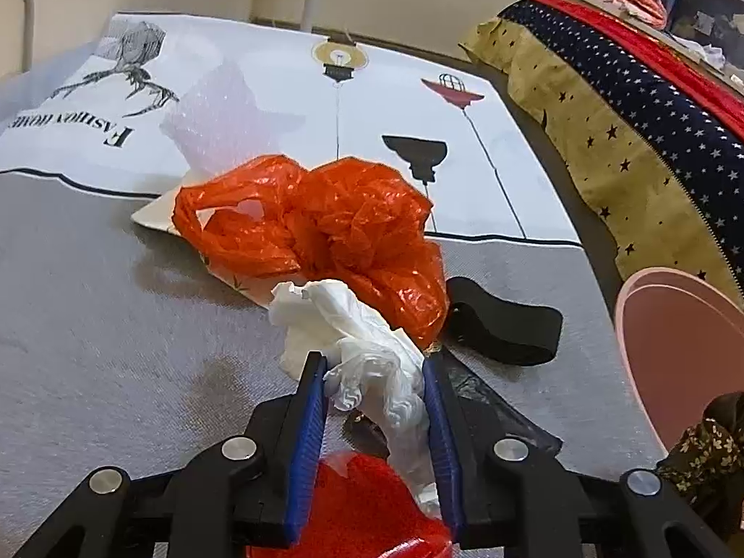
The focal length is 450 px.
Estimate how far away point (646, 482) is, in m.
0.061
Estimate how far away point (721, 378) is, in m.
0.340
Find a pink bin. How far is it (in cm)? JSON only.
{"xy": [687, 345], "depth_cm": 36.5}
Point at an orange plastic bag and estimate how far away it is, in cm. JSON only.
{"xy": [350, 221], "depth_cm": 19.3}
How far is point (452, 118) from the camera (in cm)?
42.2
